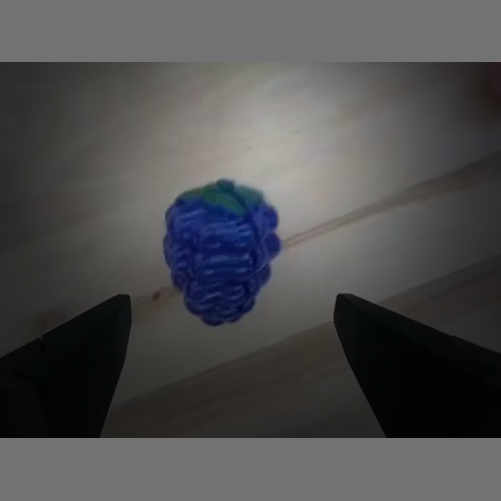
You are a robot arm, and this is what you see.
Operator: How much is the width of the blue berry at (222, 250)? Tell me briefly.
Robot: Side to side, the width of the blue berry at (222, 250) is about 1.8 in.
